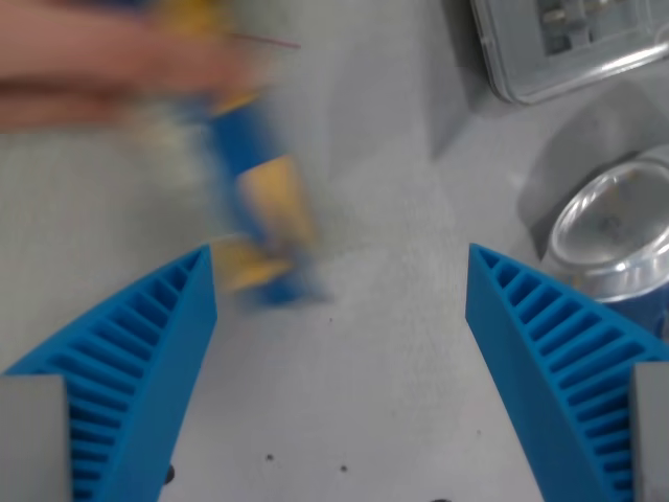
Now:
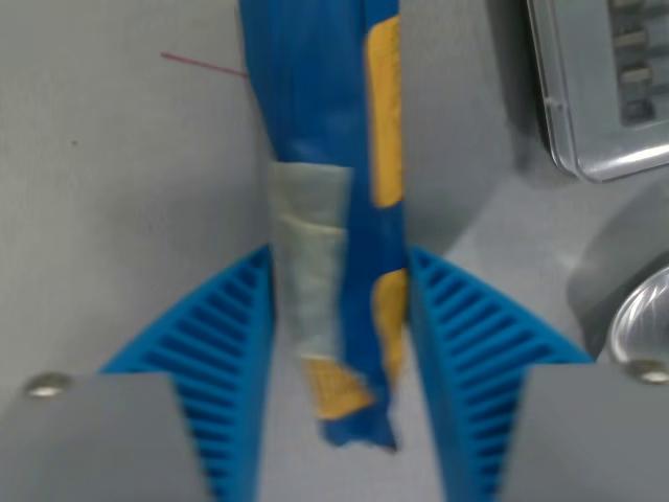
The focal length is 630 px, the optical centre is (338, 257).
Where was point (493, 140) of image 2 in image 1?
[446, 79]
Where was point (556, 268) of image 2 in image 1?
[508, 186]
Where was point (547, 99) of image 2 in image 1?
[483, 39]
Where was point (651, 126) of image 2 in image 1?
[568, 54]
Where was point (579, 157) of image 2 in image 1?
[511, 85]
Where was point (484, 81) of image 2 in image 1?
[434, 28]
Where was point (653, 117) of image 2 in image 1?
[571, 48]
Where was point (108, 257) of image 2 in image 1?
[132, 199]
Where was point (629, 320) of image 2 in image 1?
[568, 223]
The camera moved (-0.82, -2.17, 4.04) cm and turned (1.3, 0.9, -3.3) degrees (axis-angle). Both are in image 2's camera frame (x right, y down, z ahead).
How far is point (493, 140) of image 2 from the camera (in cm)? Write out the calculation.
Same point in image 1: (446, 79)
Lens distortion: small
With the camera's turn undone = (446, 79) rotated by (-1.3, -0.9, 3.3) degrees = (445, 101)
Shift in x = 445 - 493 = -48 px
Pixels from centre = 445 - 338 = 107 px
Depth = (focal length · move right - pixels from centre · move ahead) / shift = (630 · (-0.82) - 107 · 4.04) / (-48) = (-516.6 - 432.28) / (-48) = -948.88 / (-48) = 19.8 cm
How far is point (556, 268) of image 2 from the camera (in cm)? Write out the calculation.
Same point in image 1: (508, 186)
Lens distortion: small
With the camera's turn undone = (508, 186) rotated by (-1.3, -0.9, 3.3) degrees = (500, 210)
Shift in y = 210 - 268 = -58 px
Pixels from centre = 210 - 257 = -47 px
Depth = (focal length · move down - pixels from centre · move ahead) / shift = (630 · (-2.17) - (-47) · 4.04) / (-58) = (-1367.1 - (-189.88)) / (-58) = -1177.22 / (-58) = 20.3 cm
